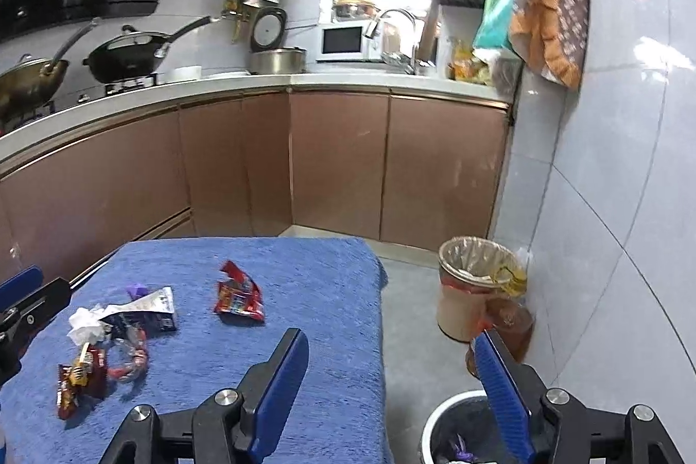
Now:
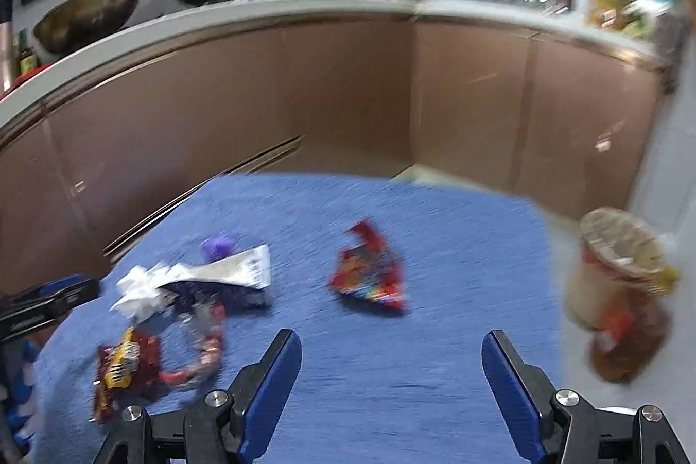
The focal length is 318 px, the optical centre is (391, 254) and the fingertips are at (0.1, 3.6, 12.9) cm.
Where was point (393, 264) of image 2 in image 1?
[253, 290]
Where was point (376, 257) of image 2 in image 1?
[240, 286]
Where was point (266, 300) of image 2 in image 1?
[175, 323]
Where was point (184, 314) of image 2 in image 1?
[118, 339]
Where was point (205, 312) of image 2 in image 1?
[133, 332]
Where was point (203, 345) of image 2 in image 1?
[135, 353]
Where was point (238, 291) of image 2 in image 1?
[155, 317]
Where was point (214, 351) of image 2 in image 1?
[143, 357]
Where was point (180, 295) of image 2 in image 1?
[115, 325]
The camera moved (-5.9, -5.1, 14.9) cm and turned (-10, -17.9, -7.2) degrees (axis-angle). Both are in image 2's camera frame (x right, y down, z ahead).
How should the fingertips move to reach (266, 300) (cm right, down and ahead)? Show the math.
Match in image 1: (175, 323)
Lens distortion: too large to triangulate
Depth ≈ 29.5 cm
Right of the camera ≈ -12.4 cm
Down from the camera ≈ 4.6 cm
Offset = (right, down, depth) − fingertips = (-12.4, 4.6, 29.5) − (0.1, 3.6, 12.9) = (-12.5, 1.0, 16.6) cm
Would the fingertips close on that exact spot? no
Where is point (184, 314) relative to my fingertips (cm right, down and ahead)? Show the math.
Match in image 1: (118, 339)
Lens distortion: too large to triangulate
Depth ≈ 27.6 cm
Right of the camera ≈ -21.7 cm
Down from the camera ≈ 6.3 cm
Offset = (right, down, depth) − fingertips = (-21.7, 6.3, 27.6) − (0.1, 3.6, 12.9) = (-21.8, 2.7, 14.7) cm
Would the fingertips close on that exact spot? no
